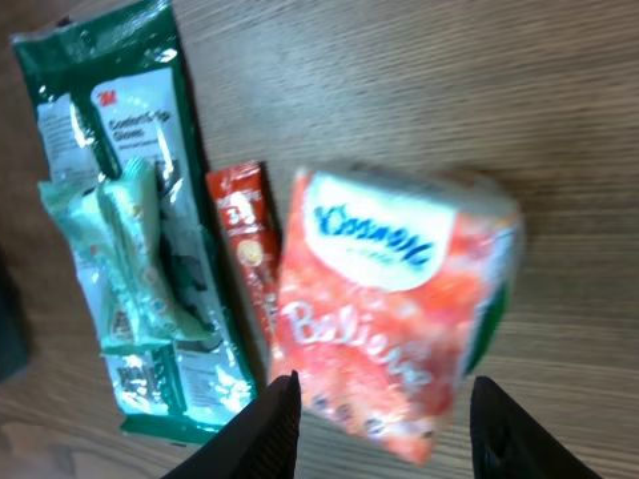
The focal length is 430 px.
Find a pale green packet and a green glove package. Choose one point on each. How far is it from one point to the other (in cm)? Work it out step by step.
Pale green packet: at (105, 214), depth: about 24.6 cm
Green glove package: at (103, 65), depth: about 26.1 cm
Offset across the image: about 9.2 cm
Depth offset = 26.1 - 24.6 = 1.5 cm
Distance = sqrt(offset across the image^2 + depth offset^2) = sqrt(9.2^2 + 1.5^2) = 9.3 cm
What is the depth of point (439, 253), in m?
0.099
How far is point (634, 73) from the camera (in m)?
0.165
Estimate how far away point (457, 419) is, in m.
0.242
